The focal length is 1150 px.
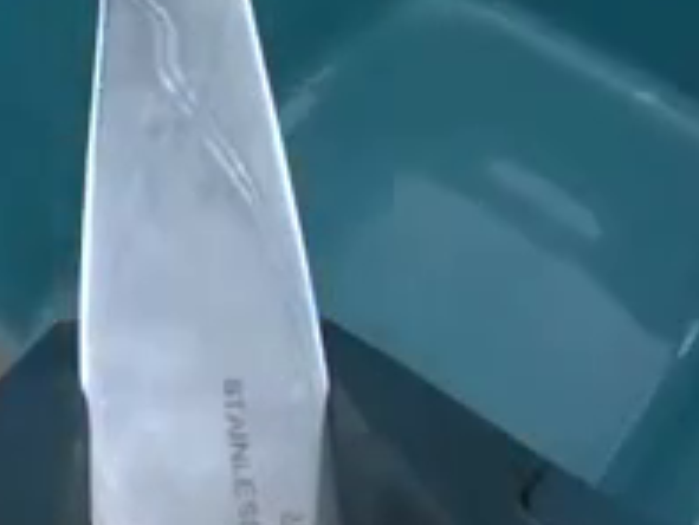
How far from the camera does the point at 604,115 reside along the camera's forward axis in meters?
0.41

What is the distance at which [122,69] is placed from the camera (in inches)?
4.07

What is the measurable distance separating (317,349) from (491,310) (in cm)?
26.6

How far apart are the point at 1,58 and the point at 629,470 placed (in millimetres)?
201

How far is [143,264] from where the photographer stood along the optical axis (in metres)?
0.10

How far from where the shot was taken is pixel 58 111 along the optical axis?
28.7 cm

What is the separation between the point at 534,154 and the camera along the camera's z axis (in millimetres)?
395

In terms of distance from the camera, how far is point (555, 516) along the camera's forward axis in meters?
0.07

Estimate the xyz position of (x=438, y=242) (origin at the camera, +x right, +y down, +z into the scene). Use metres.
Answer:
(0.025, -0.007, 0.370)

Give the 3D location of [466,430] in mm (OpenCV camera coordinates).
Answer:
(8, 12, 85)

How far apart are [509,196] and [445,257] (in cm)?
3.3

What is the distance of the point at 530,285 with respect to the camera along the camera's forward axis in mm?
368

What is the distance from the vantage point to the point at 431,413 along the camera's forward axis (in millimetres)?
88

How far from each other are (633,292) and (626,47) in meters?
0.09

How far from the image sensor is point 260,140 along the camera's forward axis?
104 millimetres

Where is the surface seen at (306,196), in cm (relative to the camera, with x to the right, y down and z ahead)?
(-1.5, -2.1, 37.0)

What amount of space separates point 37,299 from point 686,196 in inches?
8.21
